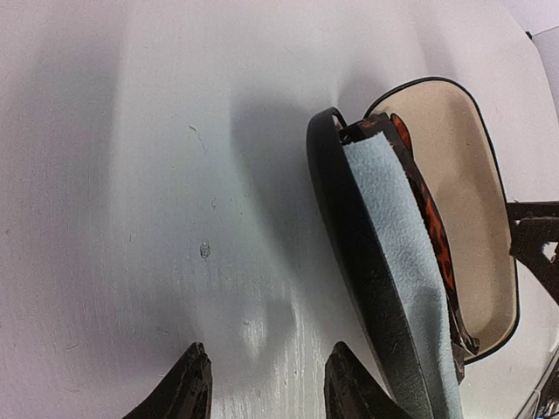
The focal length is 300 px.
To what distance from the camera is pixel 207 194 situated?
103 mm

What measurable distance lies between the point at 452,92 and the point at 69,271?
0.163 meters

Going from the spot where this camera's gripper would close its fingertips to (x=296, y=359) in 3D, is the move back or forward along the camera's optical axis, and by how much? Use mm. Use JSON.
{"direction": "forward", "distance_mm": 20}

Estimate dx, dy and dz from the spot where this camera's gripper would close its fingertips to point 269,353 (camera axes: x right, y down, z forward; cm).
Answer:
(0.0, 0.6, 1.5)

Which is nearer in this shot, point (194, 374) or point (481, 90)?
point (194, 374)

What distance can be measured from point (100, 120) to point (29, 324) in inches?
2.90

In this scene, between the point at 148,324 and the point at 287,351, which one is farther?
the point at 287,351

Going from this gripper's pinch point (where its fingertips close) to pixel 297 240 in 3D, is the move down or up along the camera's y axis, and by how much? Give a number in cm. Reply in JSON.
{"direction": "up", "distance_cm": 3.9}

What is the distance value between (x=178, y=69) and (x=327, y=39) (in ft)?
0.256

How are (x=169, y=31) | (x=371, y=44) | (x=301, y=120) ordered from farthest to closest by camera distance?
(x=371, y=44), (x=301, y=120), (x=169, y=31)

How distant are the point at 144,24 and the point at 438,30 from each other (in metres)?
0.223

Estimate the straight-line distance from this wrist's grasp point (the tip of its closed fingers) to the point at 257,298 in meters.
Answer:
0.024

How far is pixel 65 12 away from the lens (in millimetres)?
80

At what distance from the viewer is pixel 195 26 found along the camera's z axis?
0.342 ft

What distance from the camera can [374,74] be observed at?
14.6 centimetres

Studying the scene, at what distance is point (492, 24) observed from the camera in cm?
28.0

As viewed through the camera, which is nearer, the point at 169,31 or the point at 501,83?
the point at 169,31

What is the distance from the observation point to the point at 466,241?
0.395 feet

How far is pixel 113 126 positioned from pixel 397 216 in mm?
94

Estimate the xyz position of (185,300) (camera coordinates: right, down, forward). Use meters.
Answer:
(-0.030, 0.033, 0.096)

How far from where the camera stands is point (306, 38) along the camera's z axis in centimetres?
12.7

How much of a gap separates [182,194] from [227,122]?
1.24 inches

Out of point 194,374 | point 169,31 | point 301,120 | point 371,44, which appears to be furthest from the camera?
point 371,44

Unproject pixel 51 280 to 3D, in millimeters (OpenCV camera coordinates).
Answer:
(-72, 25, 77)

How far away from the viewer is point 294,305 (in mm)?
114

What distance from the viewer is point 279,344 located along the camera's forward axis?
0.110 meters

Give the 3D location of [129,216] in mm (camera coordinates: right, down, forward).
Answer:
(-47, 4, 90)
